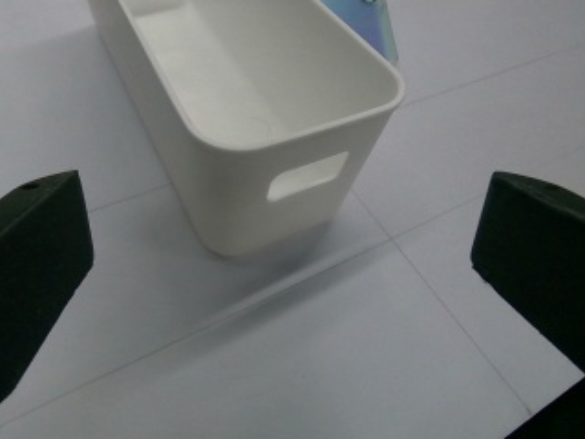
Query: Please compute the straight-line distance between pixel x=366, y=394 and the bin at x=253, y=101. (Unit: millimeters) Leave out the unit.
Result: 205
Query: Range to pixel x=53, y=209 (millimeters)? Leave out the unit.
Result: 73
Query: Which would the camera see as farther away: the phone at x=370, y=22 or the bin at x=253, y=101?
Result: phone
Query: Camera-to-pixel x=163, y=114 range (millimeters)? Leave out the unit.
Result: 172
Query: Is it the case that pixel x=30, y=394 lies farther from the camera than pixel x=119, y=97?
Result: no
Query: I need the actual distance from pixel x=521, y=333 to pixel x=112, y=306, not the on-screen one. (Unit: millimeters) Leave out the unit.
Result: 213
